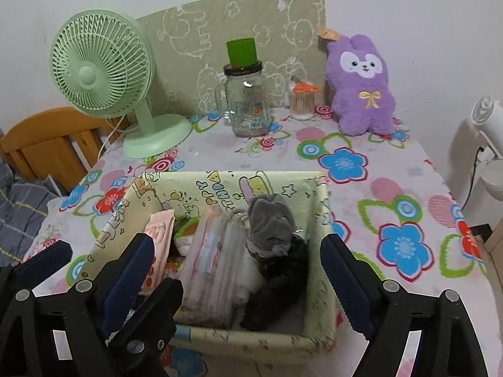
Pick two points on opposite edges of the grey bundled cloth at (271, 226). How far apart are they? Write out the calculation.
Physical size ≈ 3.6 cm
Edges: (250, 226), (294, 227)
Apparent size = √((294 - 250)² + (227 - 226)²) = 44 px
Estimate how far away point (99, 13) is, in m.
0.269
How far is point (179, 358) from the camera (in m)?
0.175
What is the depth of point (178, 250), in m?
0.221
